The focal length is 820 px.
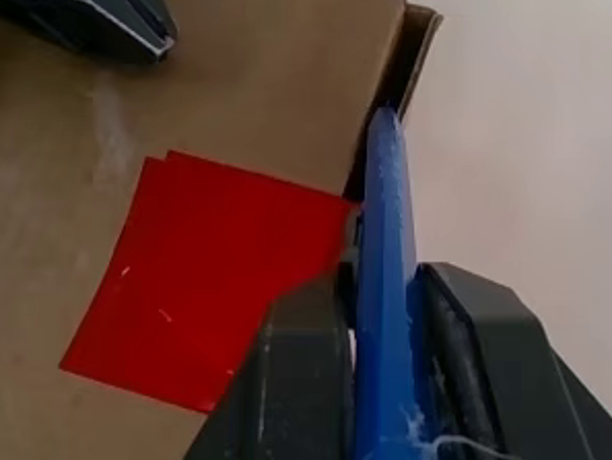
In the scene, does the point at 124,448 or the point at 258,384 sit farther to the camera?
the point at 124,448

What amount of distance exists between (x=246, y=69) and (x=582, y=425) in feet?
0.339

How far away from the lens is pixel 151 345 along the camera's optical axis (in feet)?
0.434

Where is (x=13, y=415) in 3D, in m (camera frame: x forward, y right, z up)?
(0.129, -0.046, -0.029)

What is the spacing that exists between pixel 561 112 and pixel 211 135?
0.114 metres

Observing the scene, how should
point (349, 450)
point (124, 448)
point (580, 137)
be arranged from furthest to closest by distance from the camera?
point (580, 137)
point (124, 448)
point (349, 450)

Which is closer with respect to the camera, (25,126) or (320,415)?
(320,415)

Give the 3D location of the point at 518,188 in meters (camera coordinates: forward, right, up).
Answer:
(0.213, 0.056, 0.011)

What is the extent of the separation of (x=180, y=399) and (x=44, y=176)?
4.9 cm

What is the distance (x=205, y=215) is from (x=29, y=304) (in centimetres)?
3.2

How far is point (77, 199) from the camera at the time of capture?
145mm

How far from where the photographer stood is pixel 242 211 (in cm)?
14.1

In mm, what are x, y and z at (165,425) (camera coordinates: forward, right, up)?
(126, -21, -30)

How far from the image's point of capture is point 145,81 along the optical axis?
0.153 meters

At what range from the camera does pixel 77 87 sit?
0.154 m

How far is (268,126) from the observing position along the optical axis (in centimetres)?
14.7

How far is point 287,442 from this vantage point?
6.4 cm

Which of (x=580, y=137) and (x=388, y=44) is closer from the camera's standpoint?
(x=388, y=44)

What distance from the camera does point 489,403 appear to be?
6.7 centimetres

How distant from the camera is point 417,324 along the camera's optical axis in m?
0.080

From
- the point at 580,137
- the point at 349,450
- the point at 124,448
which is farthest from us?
the point at 580,137

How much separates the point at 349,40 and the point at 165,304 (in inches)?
2.32
